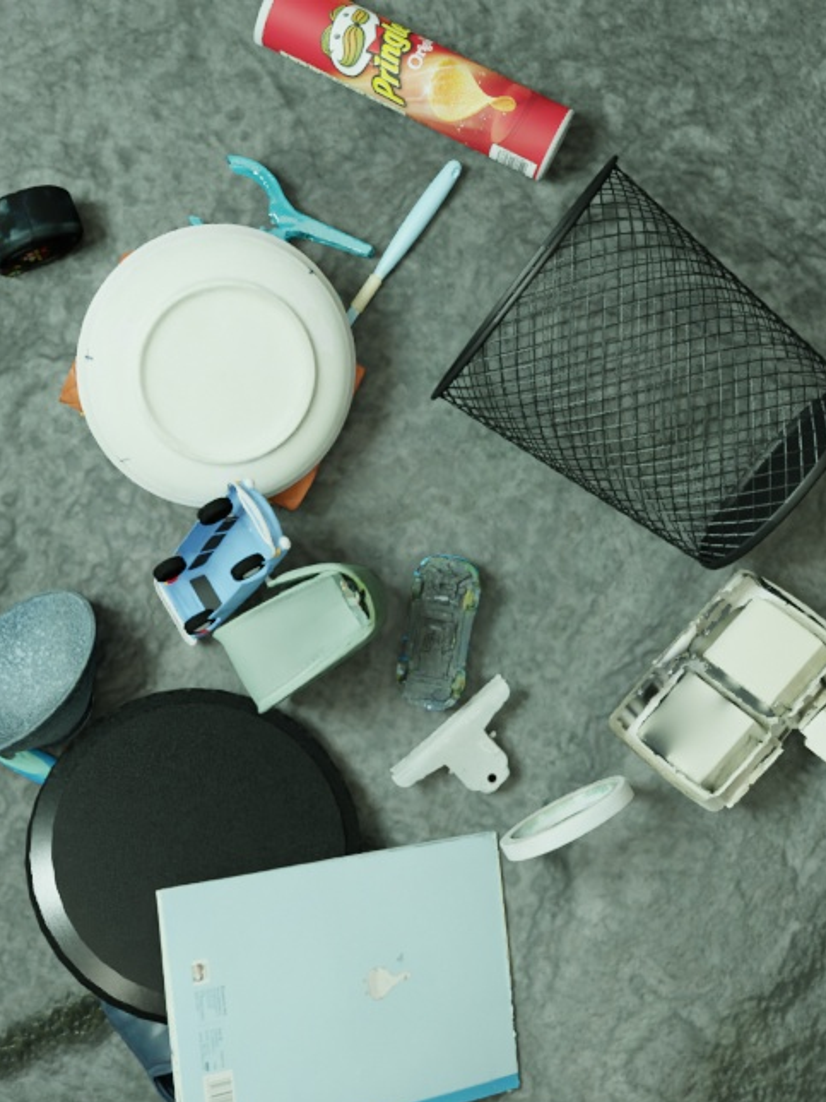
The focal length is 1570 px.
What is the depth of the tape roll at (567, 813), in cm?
103.3
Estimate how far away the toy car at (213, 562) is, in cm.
103.1
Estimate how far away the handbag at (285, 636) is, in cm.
103.1
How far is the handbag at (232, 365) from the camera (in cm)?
104.7
